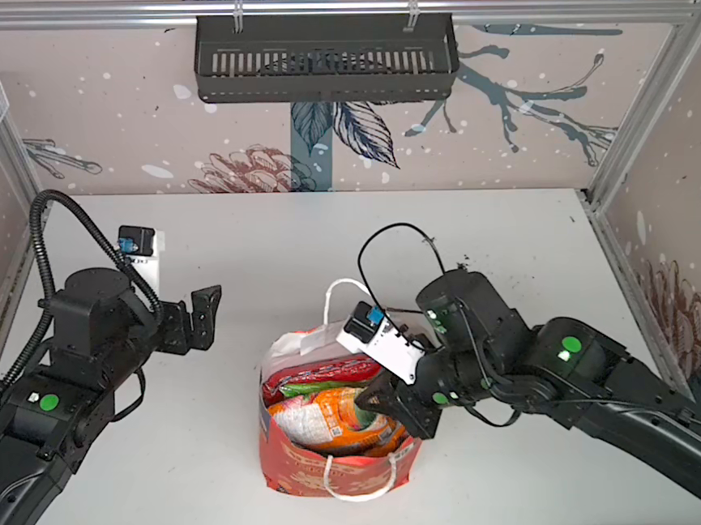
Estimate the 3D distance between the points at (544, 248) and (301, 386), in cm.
65.3
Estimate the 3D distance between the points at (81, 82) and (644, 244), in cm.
109.6
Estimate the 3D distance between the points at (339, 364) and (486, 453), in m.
0.314
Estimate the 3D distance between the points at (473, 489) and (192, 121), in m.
0.802
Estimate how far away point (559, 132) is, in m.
1.164
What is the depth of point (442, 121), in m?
1.149
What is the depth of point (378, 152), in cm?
120.4
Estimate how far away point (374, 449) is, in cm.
73.7
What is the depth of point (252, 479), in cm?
86.7
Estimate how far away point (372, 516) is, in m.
0.842
